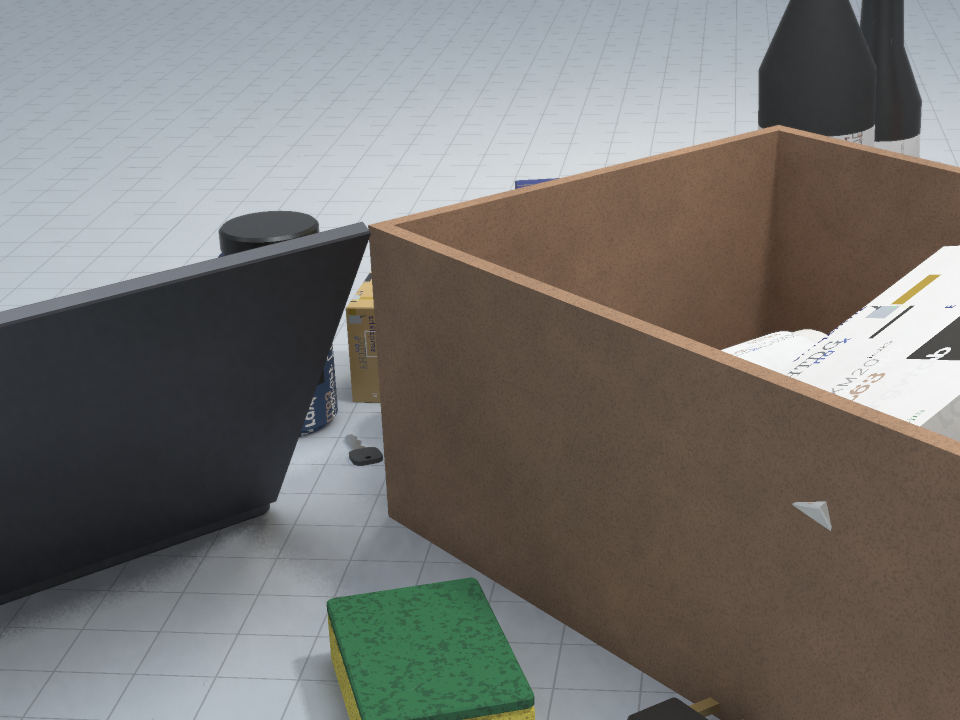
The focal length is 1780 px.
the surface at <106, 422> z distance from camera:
84.5 centimeters
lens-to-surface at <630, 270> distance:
104.0 centimeters
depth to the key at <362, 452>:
107.0 centimeters
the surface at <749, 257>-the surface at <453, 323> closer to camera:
the surface at <453, 323>
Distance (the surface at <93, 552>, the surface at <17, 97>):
125.1 centimeters
